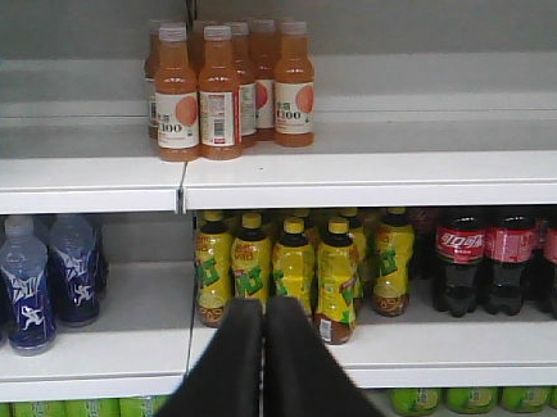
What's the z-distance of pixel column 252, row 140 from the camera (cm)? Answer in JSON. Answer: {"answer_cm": 104.1}
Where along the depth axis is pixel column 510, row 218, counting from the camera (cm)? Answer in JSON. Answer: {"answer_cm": 107.4}
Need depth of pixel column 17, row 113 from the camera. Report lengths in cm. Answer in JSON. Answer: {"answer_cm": 115.3}
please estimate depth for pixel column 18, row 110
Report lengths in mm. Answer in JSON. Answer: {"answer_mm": 1151}
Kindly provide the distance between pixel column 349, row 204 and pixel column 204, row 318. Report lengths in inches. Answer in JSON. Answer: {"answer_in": 14.2}
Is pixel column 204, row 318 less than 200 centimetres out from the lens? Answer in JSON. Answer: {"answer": true}
